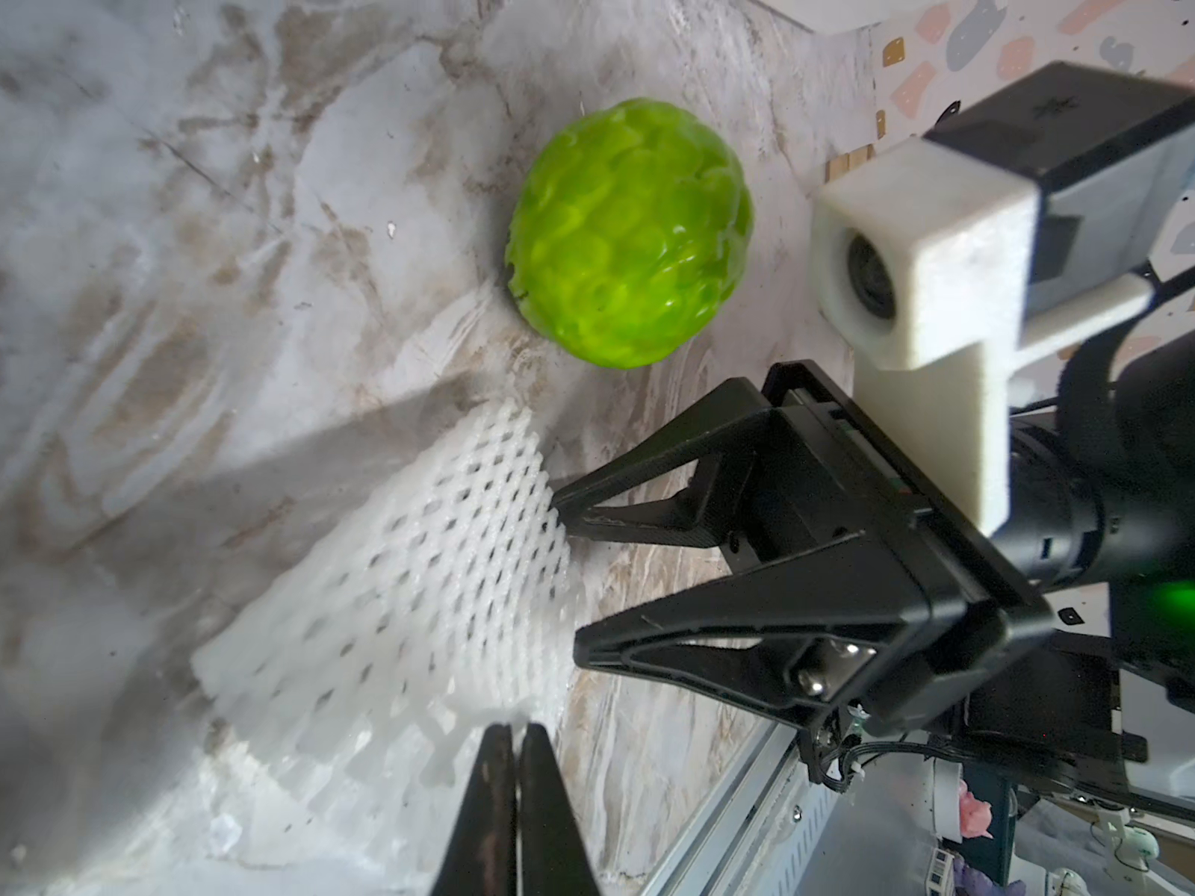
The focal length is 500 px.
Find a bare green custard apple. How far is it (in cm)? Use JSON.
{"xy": [627, 232], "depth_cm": 13.4}
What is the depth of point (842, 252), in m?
0.10
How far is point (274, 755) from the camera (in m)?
0.12
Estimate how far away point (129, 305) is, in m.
0.10
